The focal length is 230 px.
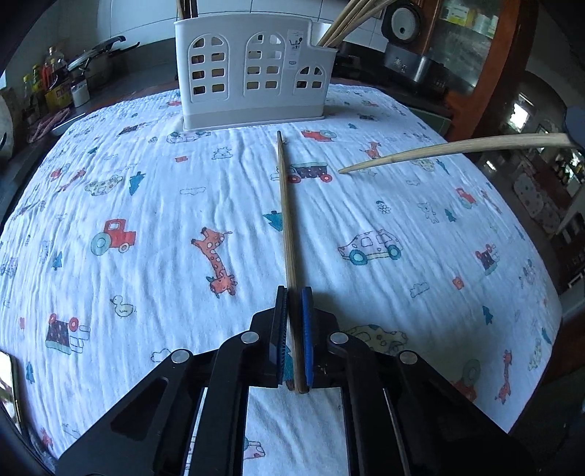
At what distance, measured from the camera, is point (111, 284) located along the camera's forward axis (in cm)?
11.1

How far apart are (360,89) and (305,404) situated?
593 mm

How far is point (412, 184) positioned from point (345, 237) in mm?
122

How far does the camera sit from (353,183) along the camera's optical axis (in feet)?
0.651

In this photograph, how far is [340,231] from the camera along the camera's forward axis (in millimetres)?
162

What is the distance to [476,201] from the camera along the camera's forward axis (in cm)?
23.0

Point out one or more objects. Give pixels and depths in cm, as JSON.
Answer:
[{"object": "holder", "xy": [252, 73], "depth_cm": 19.9}, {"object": "flat chopstick", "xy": [287, 220], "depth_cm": 15.8}]

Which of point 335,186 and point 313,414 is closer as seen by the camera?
point 313,414

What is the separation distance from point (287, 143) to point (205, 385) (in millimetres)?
226

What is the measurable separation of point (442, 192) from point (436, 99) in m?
0.931

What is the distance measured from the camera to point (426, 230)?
177 millimetres

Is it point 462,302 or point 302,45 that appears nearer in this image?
point 462,302

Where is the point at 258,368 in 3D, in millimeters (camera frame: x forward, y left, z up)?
(70, 13, -47)

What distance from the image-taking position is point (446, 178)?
0.245m

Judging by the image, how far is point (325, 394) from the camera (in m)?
0.096

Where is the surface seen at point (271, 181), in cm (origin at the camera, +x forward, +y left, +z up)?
(18.5, 2.0, 4.6)

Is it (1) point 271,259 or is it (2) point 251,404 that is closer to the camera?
(2) point 251,404

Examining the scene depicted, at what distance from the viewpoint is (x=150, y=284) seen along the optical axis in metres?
0.118
